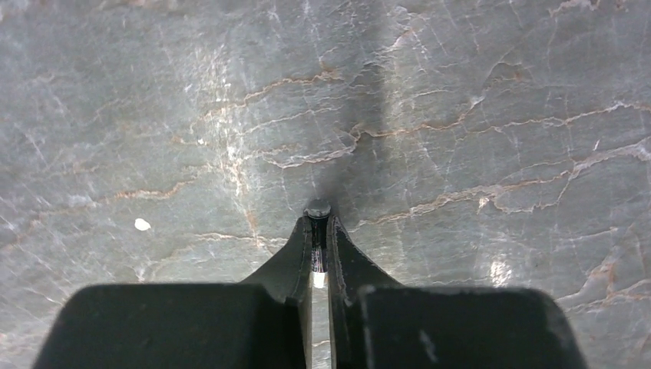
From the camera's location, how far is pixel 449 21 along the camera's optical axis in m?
0.117

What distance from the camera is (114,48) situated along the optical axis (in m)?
0.125

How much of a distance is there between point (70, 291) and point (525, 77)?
24.0 cm

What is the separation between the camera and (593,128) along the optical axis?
0.131 metres

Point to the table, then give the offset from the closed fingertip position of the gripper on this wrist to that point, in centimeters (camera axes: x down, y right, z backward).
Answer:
[476, 115], offset (-4.5, 6.1, 1.9)

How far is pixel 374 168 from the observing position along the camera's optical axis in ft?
0.464

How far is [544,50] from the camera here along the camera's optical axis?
120 millimetres

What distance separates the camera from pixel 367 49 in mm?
122

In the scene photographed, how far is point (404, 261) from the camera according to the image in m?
0.161

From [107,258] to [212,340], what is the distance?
170mm

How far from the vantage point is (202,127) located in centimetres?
13.6

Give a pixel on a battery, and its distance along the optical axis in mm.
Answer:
(318, 208), 150 mm

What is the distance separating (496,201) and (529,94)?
46 mm

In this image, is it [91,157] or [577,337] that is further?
[577,337]

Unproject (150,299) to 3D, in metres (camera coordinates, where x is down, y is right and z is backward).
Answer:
(0.012, -0.017, -0.033)

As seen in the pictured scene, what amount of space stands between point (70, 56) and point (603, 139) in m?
0.213

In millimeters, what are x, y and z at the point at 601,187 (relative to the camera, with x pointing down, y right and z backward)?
(1, 119, -141)

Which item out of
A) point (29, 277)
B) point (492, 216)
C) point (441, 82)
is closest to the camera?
point (441, 82)

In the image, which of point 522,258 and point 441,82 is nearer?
point 441,82
